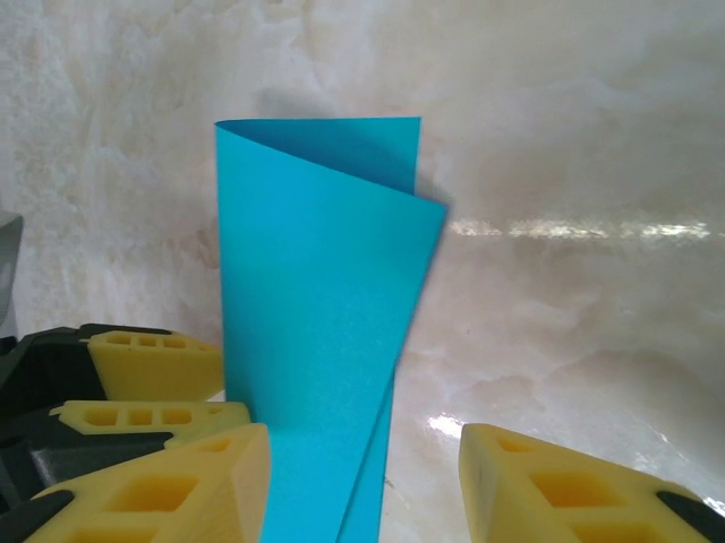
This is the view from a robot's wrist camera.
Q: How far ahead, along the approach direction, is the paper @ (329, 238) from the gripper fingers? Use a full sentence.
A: The gripper's remaining advance to be level with the paper @ (329, 238) is 0.079 meters.
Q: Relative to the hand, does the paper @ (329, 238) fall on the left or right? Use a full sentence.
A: To reach the paper @ (329, 238), the hand has to go left.
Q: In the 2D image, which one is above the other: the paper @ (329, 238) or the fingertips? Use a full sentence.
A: The paper @ (329, 238) appears above the fingertips in the 2D image.
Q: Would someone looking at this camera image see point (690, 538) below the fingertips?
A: Yes.
